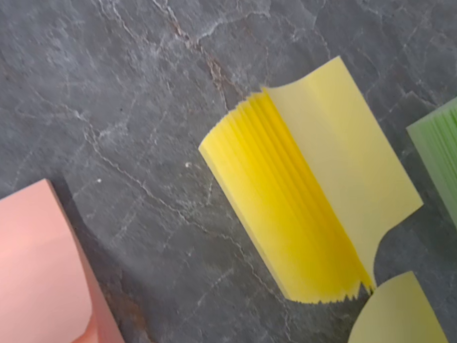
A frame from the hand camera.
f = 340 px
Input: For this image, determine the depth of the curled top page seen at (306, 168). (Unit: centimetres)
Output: Around 12.0 cm.
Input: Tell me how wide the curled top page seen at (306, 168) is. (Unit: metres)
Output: Maybe 0.078 m.
